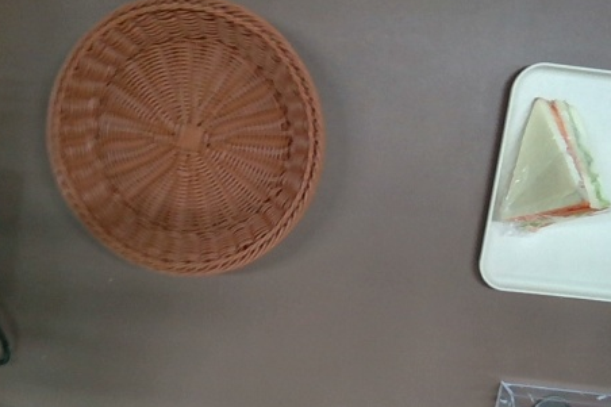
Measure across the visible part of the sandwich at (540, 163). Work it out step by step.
True size ≈ 11.9 cm
Edge pixels: (528, 119), (556, 220)
Apparent size = sqrt((556 - 528)^2 + (220 - 119)^2) = 105 px
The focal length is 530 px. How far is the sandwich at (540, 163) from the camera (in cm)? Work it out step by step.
Distance from the camera = focal length * true size / apparent size = 530 * 11.9 / 105 = 60.1 cm
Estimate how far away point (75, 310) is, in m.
0.637
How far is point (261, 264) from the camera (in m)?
0.626
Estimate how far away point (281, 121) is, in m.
0.584
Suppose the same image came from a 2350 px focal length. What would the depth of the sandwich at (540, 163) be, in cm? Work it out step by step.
Distance from the camera = focal length * true size / apparent size = 2350 * 11.9 / 105 = 266.3 cm
